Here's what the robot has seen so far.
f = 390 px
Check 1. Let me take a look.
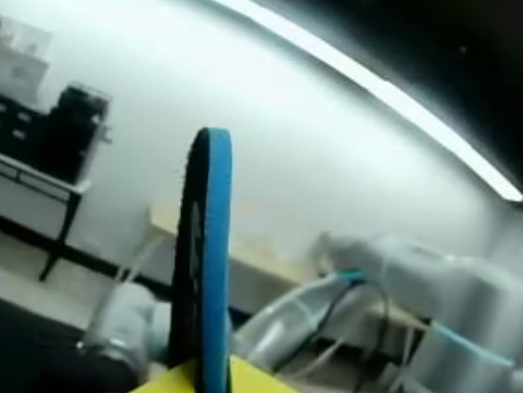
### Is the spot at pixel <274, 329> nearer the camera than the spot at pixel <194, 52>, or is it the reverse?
The spot at pixel <274, 329>.

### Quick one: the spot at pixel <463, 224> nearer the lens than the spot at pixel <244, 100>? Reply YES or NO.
NO.

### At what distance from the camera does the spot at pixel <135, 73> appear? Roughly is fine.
290 cm.

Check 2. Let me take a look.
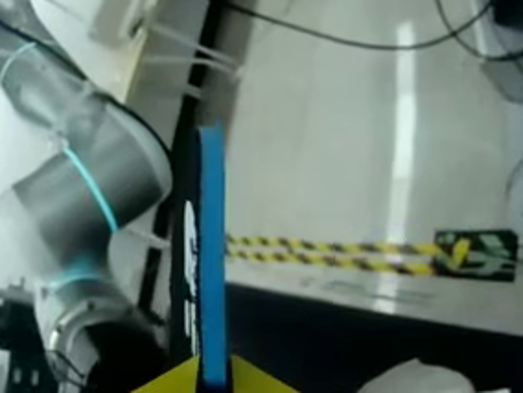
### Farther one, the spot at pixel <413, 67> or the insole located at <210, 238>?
The spot at pixel <413, 67>.

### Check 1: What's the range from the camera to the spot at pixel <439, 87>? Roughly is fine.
342 cm.

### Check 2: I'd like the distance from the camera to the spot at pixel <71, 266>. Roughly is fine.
32 cm.

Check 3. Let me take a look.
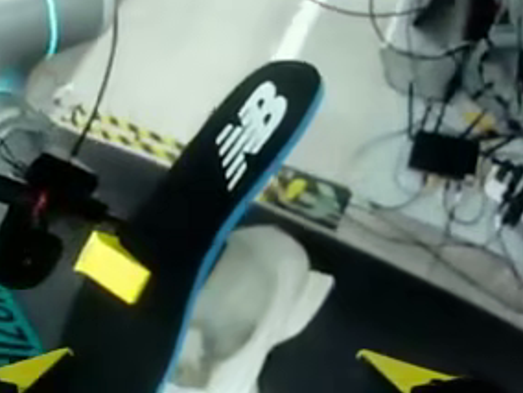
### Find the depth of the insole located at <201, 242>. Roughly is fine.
19 cm.

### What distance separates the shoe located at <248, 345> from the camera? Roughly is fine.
31 cm.

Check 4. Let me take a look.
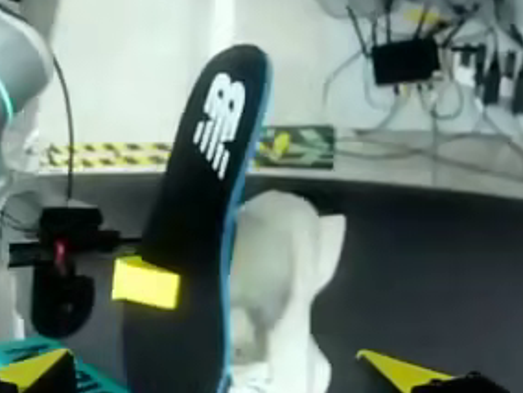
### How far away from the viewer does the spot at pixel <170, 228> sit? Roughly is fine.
23 cm.

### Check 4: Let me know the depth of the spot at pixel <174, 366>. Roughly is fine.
22 cm.

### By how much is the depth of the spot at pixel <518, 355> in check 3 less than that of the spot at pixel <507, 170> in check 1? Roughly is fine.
351 cm.

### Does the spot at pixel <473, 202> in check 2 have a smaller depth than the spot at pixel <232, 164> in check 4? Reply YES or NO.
NO.

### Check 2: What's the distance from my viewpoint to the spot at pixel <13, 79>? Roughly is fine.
38 cm.

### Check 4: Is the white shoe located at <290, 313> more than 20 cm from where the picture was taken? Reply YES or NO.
YES.

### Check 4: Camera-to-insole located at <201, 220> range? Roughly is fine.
22 cm.

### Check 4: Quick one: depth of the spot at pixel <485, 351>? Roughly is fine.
33 cm.

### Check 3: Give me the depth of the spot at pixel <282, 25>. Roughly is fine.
162 cm.

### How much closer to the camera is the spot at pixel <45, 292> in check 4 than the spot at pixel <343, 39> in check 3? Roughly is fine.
118 cm.

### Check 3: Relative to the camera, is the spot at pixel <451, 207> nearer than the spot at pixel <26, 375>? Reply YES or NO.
NO.

